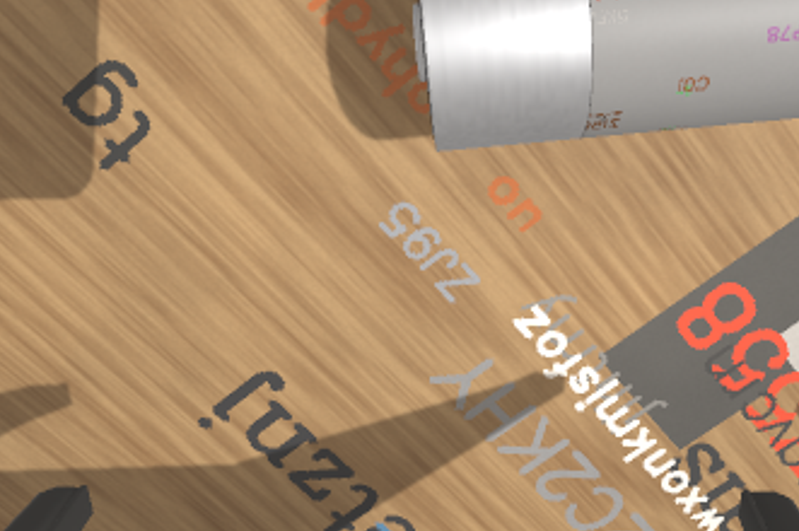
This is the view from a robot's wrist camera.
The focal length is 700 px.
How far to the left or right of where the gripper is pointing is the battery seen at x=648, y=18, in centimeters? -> Right 3.1 cm
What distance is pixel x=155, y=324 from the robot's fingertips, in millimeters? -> 66 mm
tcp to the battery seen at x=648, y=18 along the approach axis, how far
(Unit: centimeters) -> 1.3 cm
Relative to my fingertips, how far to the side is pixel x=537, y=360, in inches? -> Right 0.8 in
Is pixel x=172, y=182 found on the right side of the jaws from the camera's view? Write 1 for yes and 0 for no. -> 0
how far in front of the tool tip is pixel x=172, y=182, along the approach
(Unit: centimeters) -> 4.0 cm
